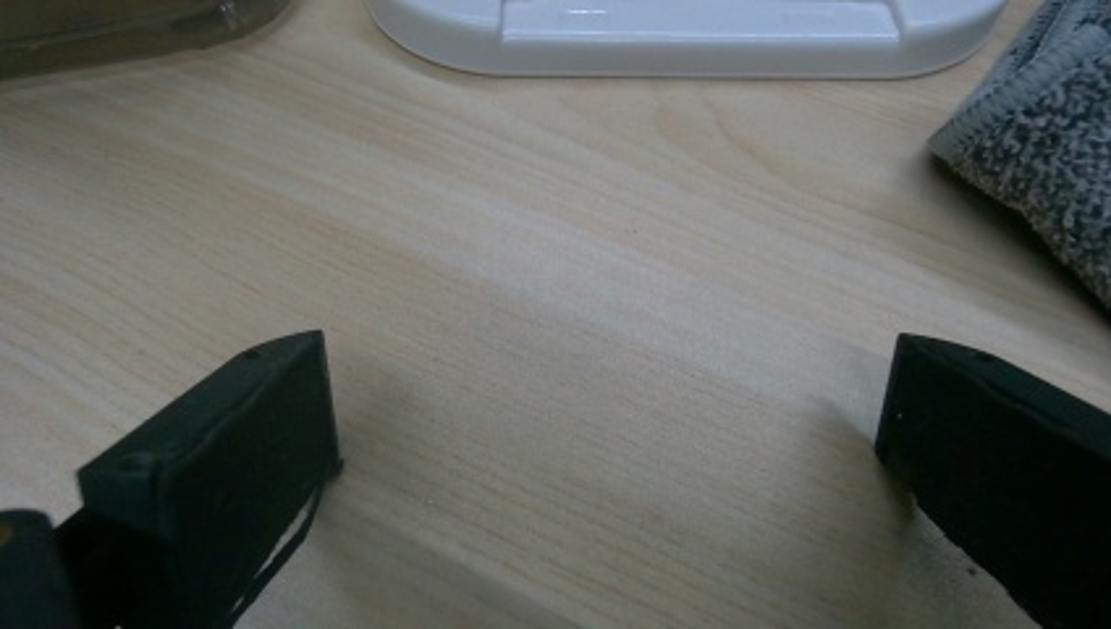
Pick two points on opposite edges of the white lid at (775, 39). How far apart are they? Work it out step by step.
Physical size: about 14.3 cm
Endpoints: (394, 39), (983, 39)
Apparent size = 983 - 394 = 589 px
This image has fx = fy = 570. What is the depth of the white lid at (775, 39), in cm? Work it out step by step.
Depth = focal length * physical size / apparent size = 570 * 14.3 / 589 = 13.8 cm
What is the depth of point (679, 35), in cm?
13.2
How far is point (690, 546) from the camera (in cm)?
9.1
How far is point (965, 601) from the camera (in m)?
0.09
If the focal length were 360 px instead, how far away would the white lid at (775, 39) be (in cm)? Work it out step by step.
Depth = focal length * physical size / apparent size = 360 * 14.3 / 589 = 8.7 cm
